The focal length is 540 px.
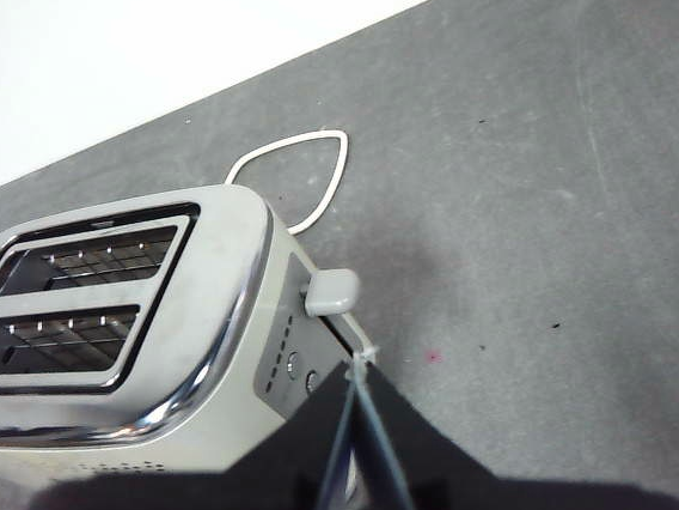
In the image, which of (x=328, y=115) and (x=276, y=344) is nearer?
(x=276, y=344)

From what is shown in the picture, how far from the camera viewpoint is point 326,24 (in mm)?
739

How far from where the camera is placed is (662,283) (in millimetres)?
355

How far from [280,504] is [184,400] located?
0.631ft

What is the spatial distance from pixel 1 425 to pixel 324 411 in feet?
0.79

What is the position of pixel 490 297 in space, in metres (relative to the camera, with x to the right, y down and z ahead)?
(0.115, 0.032, 0.403)

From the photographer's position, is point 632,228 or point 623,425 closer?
point 623,425

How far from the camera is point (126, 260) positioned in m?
0.35

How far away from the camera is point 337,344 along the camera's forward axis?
328mm

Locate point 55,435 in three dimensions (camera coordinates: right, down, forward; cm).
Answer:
(-12.9, 8.2, 25.1)

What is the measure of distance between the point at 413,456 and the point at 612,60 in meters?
0.54

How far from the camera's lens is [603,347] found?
0.35 meters

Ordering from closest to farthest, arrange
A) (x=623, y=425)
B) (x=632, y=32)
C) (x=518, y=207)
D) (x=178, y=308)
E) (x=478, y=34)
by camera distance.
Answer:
(x=178, y=308)
(x=623, y=425)
(x=518, y=207)
(x=632, y=32)
(x=478, y=34)

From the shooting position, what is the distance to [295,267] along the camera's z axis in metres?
0.29

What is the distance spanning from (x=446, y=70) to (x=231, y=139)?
0.925ft

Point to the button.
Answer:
(311, 381)

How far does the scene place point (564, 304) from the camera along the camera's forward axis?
37.5 cm

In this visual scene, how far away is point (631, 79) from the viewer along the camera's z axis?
0.48 meters
